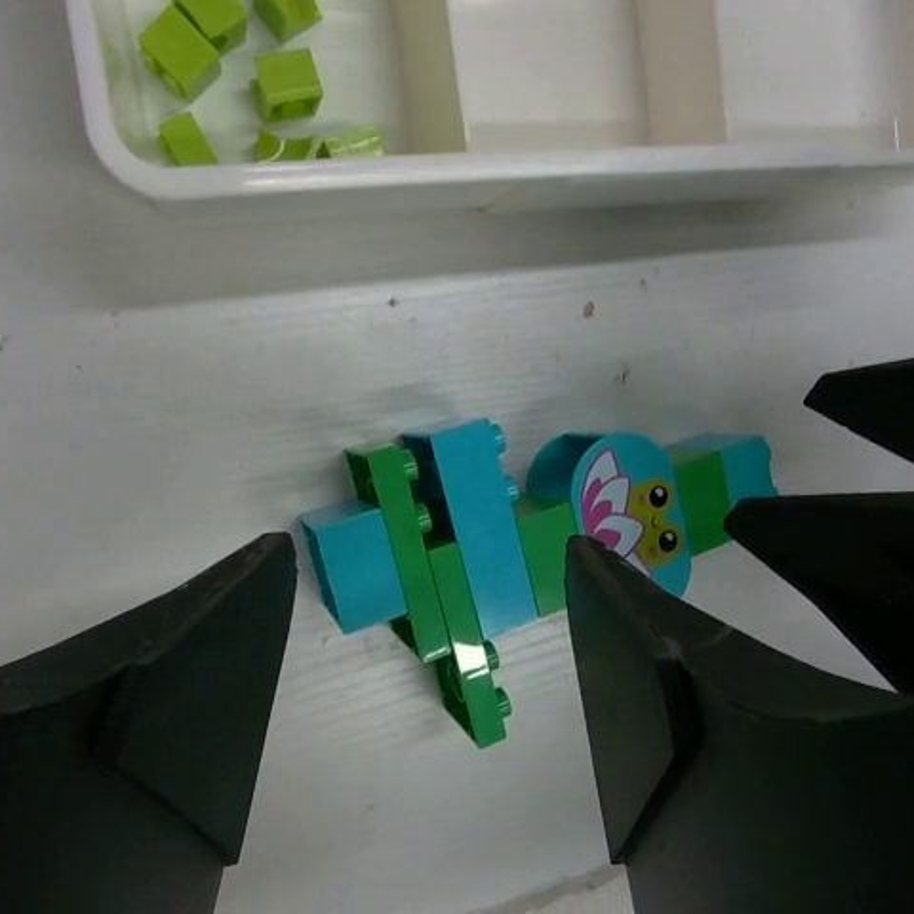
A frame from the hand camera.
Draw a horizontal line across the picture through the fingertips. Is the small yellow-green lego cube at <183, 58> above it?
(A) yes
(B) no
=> (A)
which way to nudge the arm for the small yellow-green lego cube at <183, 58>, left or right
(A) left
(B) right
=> (A)
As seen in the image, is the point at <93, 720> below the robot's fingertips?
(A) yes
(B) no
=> (A)
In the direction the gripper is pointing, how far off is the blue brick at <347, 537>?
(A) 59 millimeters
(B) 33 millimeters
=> (B)
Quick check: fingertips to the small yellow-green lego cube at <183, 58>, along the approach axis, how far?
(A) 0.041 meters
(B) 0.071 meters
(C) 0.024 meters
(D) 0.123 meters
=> (D)
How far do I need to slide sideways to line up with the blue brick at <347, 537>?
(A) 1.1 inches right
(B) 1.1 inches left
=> (B)
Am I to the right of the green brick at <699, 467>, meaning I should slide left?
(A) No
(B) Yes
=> (A)
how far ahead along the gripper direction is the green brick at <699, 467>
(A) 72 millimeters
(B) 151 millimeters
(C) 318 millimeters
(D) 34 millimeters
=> (A)
